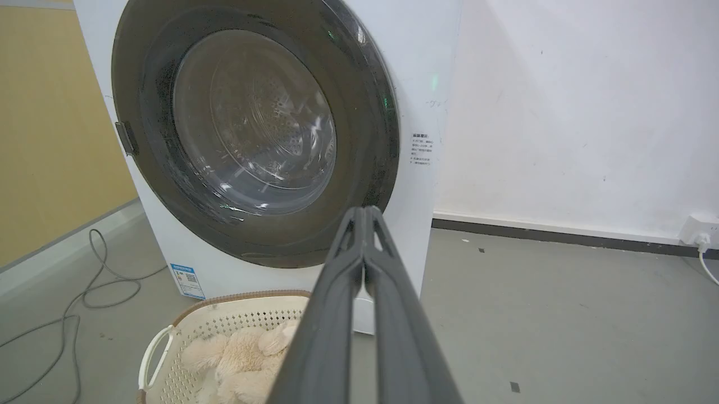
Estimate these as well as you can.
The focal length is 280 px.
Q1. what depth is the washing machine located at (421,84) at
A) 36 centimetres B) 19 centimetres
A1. A

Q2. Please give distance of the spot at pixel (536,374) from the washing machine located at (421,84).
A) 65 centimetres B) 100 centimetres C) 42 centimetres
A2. A

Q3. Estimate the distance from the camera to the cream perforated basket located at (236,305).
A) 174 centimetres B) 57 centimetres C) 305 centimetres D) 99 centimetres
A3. B

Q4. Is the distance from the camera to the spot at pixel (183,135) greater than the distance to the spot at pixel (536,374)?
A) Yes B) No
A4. B

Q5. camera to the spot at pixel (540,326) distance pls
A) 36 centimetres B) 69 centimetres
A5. B

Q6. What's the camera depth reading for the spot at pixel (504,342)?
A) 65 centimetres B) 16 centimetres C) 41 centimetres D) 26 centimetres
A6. A

